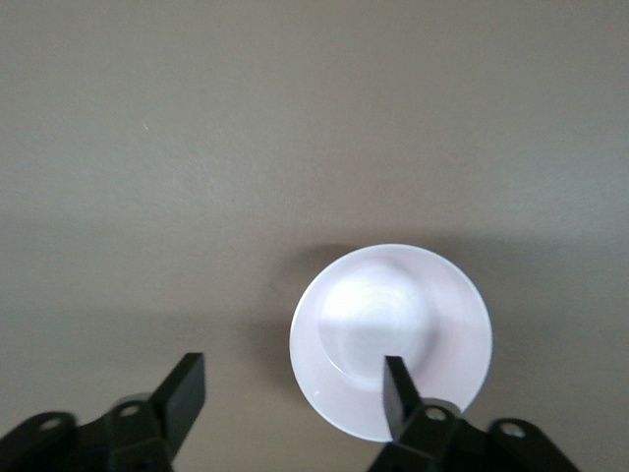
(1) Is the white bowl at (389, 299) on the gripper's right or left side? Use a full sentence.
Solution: For alignment with the white bowl at (389, 299), the direction of travel is right.
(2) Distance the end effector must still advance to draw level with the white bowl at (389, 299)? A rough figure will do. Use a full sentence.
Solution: In the gripper's forward direction, the gap from the tips to the white bowl at (389, 299) measures 10 centimetres.
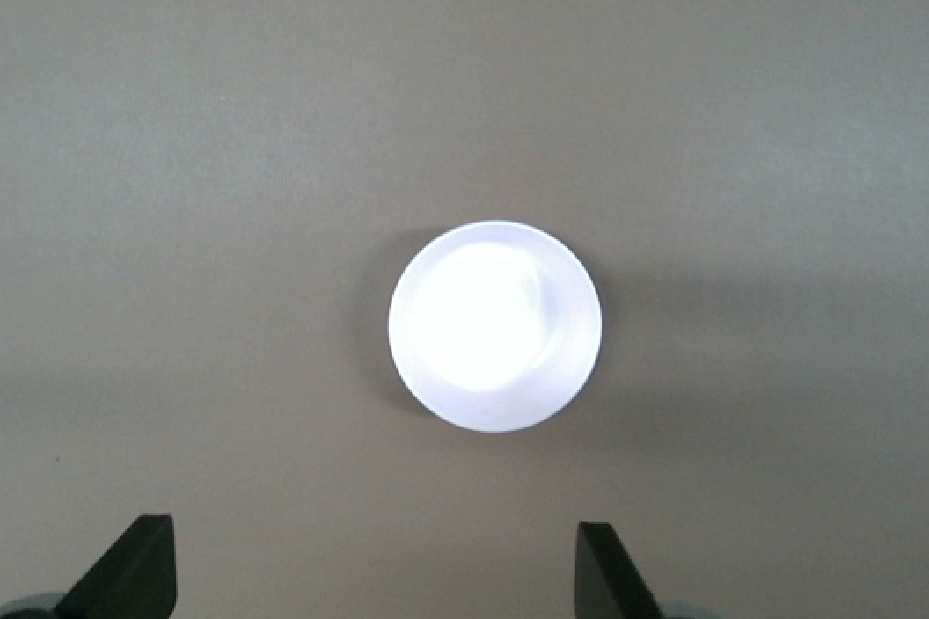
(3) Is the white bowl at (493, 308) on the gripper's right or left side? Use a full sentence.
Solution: For alignment with the white bowl at (493, 308), the direction of travel is right.
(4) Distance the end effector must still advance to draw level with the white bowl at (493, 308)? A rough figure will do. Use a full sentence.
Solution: In the gripper's forward direction, the gap from the tips to the white bowl at (493, 308) measures 26 centimetres.
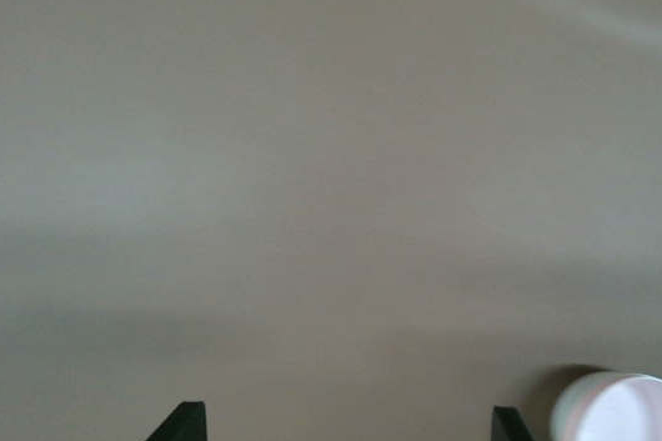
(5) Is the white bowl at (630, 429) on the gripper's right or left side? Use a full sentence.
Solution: For alignment with the white bowl at (630, 429), the direction of travel is right.
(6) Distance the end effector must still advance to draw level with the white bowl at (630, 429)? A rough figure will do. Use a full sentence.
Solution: In the gripper's forward direction, the gap from the tips to the white bowl at (630, 429) measures 24 centimetres.
